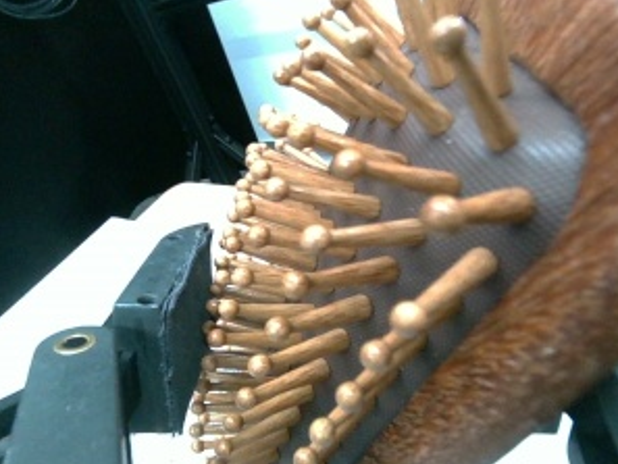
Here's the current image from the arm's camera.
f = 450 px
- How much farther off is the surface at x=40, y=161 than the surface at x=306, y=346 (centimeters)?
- It's 109.5 cm farther away.
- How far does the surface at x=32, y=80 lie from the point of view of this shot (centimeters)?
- Close to 114.3 cm.
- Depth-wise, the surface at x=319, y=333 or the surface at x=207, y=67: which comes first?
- The surface at x=319, y=333, by the look of it.
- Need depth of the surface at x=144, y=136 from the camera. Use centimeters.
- About 141.7 cm from the camera.
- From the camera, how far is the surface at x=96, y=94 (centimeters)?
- It's about 128.3 cm away.
